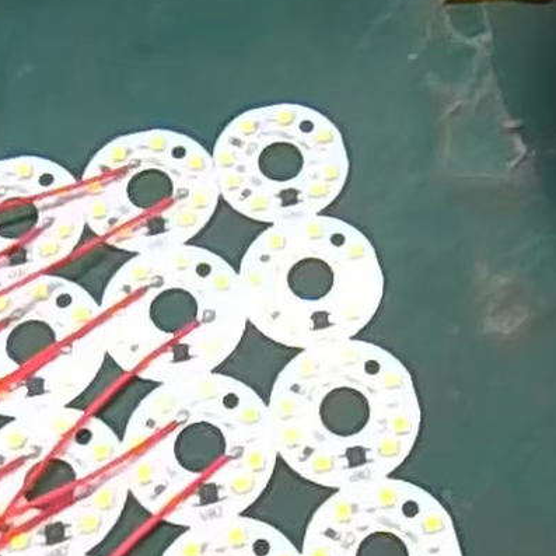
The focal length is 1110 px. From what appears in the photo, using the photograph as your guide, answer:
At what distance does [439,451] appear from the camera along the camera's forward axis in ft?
0.764

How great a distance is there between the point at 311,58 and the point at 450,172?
46 millimetres

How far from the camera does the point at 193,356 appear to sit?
0.242m

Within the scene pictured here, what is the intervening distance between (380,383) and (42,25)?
0.405 feet

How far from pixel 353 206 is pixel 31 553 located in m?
0.100

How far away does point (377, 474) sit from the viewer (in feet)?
0.757

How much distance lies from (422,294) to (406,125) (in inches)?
1.72

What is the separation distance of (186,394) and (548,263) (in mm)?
85

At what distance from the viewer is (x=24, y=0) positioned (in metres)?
0.281

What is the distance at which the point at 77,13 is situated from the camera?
27.9cm

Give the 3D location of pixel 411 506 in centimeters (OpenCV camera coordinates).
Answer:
(2.7, 4.6, 22.9)

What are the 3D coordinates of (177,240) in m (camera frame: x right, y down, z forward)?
(-0.023, -0.009, 0.253)

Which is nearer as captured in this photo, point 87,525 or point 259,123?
point 87,525

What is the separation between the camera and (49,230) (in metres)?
0.255

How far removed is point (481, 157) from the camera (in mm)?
259

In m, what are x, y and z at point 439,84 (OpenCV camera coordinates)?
(0.040, -0.047, 0.268)

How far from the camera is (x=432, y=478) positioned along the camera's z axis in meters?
0.231

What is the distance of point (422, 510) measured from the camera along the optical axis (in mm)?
228

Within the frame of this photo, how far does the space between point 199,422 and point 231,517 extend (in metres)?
0.021

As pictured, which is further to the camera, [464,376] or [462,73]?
[462,73]

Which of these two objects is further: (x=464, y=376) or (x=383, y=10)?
(x=383, y=10)
